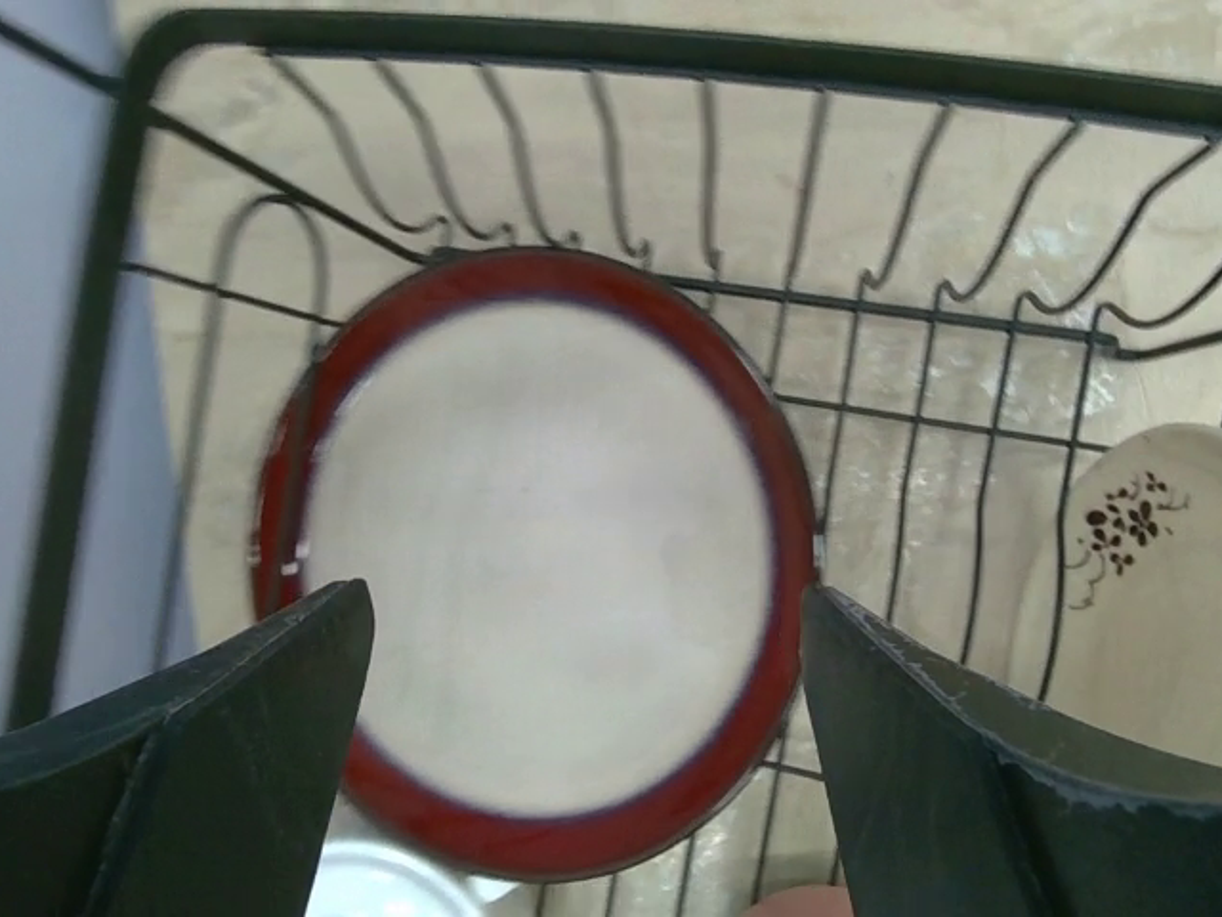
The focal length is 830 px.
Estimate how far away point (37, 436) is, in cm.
32.3
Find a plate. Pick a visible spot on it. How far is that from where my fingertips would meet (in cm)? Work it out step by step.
Where the fingertips would meet: pixel (583, 598), depth ~ 14.8 cm
Plate: pixel (537, 467), depth ~ 27.5 cm
Forward = object depth - fingertip depth = 27.5 - 14.8 = 12.7 cm
Right of the fingertips ~ -2.1 cm
Down from the fingertips ~ -2.3 cm
Straight-line distance = sqrt(forward**2 + right**2 + down**2) = sqrt(12.7**2 + (-2.1)**2 + (-2.3)**2) = 13.1 cm
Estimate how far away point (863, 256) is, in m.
0.32
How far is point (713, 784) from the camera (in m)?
0.25
